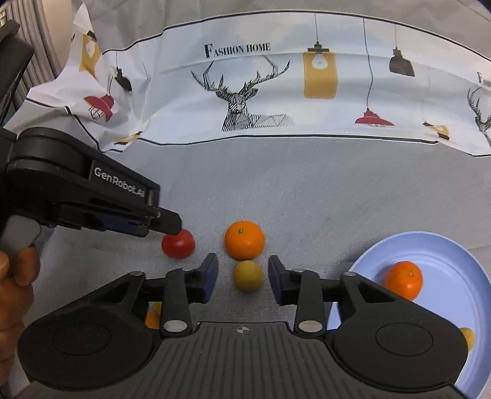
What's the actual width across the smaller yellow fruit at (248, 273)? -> 2.6cm, roughly.
